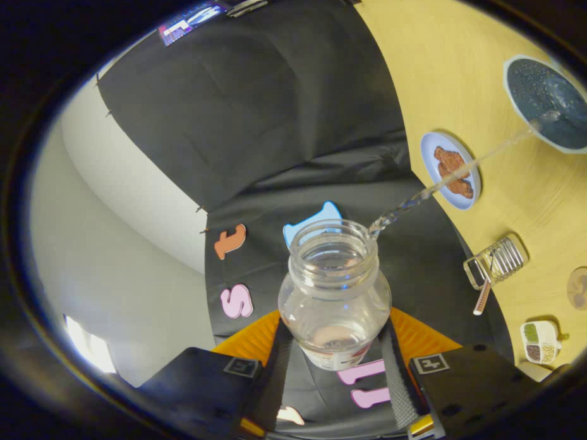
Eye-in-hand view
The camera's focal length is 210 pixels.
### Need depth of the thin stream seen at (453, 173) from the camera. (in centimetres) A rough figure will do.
32

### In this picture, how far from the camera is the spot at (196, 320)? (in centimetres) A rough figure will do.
159

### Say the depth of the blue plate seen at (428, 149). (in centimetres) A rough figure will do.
40

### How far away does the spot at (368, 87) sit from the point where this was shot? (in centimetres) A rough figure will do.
75

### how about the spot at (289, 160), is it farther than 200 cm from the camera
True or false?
False

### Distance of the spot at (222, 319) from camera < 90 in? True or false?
True

